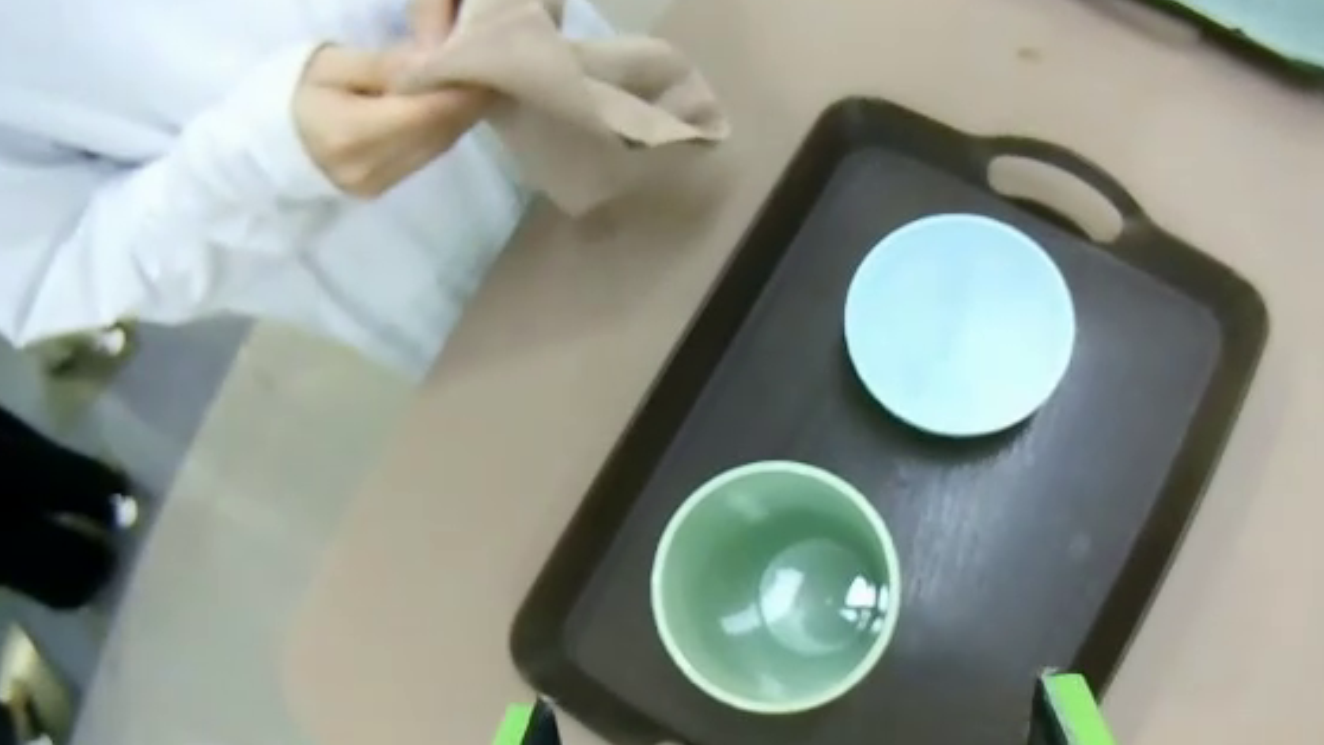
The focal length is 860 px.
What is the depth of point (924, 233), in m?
0.423
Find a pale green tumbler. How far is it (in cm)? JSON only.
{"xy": [774, 587], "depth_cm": 44.8}
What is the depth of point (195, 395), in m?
1.606
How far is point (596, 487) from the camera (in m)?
0.455
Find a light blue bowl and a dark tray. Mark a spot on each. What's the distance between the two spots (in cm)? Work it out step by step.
Light blue bowl: pixel (959, 323), depth ≈ 41.0 cm
Dark tray: pixel (1154, 444), depth ≈ 43.1 cm
Difference in the image plane ≈ 13.2 cm
Depth difference = 43.1 − 41.0 = 2.1 cm
Distance = √(difference in the image plane² + depth difference²) = √(13.2² + 2.1²) = 13.4 cm
